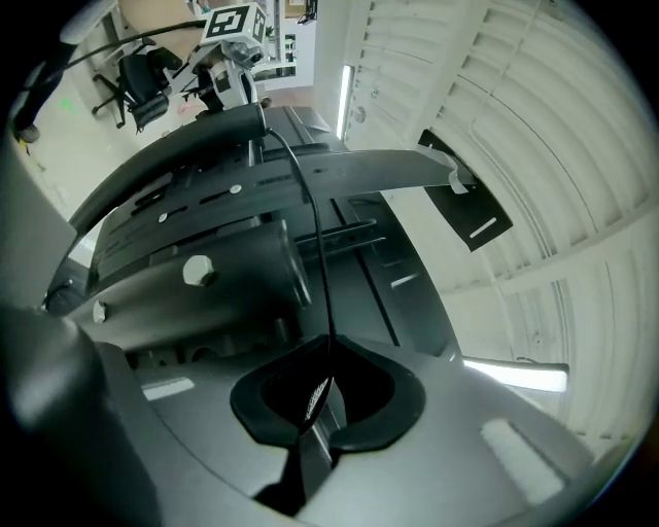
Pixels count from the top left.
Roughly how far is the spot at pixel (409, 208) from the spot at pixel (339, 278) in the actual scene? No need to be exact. 76 inches
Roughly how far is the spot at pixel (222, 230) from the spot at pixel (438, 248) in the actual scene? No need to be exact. 73 inches
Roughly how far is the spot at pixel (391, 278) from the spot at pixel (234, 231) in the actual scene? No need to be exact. 8 inches
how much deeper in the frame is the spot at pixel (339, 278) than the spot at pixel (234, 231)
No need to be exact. 3 inches
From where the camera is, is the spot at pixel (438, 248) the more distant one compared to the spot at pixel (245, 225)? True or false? true
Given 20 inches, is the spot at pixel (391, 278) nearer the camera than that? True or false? true
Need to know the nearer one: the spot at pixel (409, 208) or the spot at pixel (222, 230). the spot at pixel (222, 230)
